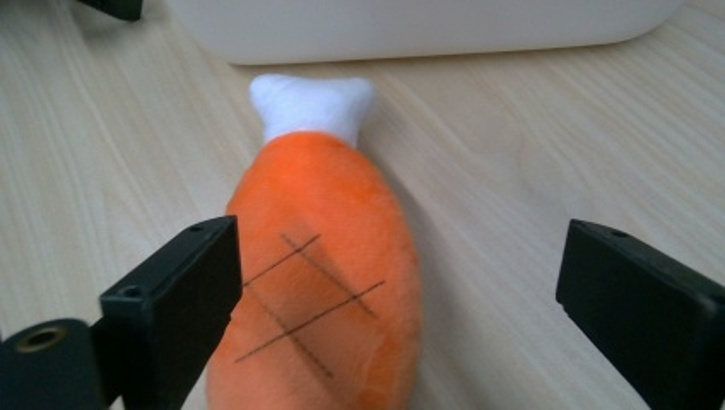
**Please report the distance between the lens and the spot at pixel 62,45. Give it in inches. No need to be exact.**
Seen from the camera, the spot at pixel 62,45 lies at a depth of 9 in.

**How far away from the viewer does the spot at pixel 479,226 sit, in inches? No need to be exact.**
The estimated depth of the spot at pixel 479,226 from the camera is 6 in.

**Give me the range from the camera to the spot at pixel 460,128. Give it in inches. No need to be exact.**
The camera is separated from the spot at pixel 460,128 by 7 in.

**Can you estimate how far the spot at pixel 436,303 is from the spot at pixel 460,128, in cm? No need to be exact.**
Straight-line distance, the spot at pixel 460,128 to the spot at pixel 436,303: 8 cm.

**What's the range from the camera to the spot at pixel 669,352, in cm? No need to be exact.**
The z-distance from the camera to the spot at pixel 669,352 is 6 cm.

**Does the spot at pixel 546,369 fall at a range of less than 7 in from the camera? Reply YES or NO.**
YES

